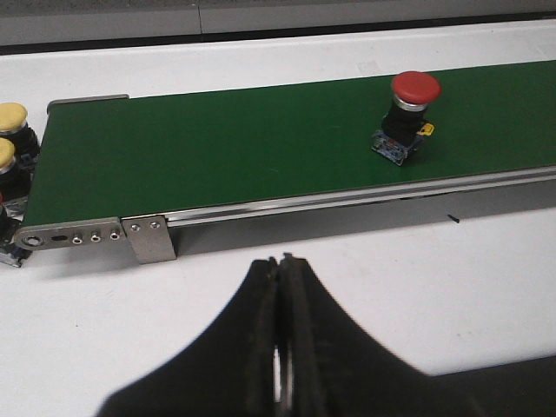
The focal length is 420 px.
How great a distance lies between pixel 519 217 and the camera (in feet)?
1.437

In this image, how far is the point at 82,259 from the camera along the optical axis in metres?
0.396

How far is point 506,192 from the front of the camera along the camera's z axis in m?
0.458

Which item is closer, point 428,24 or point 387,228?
point 387,228

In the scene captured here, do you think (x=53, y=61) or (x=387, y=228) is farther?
(x=53, y=61)

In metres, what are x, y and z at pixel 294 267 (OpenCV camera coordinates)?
(0.004, 0.020, 0.109)

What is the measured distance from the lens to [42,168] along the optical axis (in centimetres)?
37.2

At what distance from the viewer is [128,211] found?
0.346 m

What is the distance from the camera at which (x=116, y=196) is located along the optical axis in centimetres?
35.5

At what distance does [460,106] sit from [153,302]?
352 mm

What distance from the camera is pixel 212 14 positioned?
1.970 feet

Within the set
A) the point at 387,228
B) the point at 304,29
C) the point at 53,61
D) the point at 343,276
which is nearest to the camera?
the point at 343,276

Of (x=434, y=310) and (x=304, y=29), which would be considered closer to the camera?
(x=434, y=310)

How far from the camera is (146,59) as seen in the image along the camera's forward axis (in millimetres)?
591

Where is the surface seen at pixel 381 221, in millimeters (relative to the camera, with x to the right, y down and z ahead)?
(104, 33, 430)

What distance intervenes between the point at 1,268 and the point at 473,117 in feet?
1.535

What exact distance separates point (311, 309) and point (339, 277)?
1.024 ft

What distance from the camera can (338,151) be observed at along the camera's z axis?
394 millimetres

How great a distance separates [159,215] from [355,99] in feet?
0.757

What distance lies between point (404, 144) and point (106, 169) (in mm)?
260

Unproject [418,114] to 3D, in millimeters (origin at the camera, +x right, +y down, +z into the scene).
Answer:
(114, -61, 350)

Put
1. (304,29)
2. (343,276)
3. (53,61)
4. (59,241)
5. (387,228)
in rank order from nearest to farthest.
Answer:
(59,241) → (343,276) → (387,228) → (53,61) → (304,29)

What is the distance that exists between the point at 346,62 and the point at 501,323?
1.262 feet
